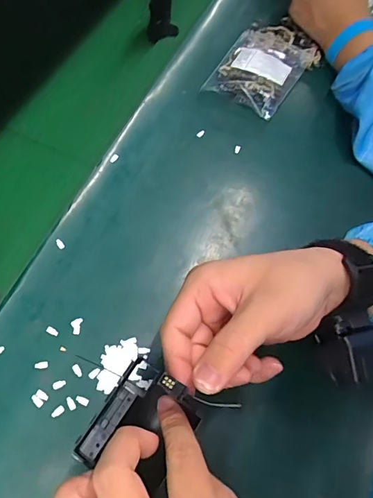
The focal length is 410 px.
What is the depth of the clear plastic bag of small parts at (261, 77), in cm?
54.5
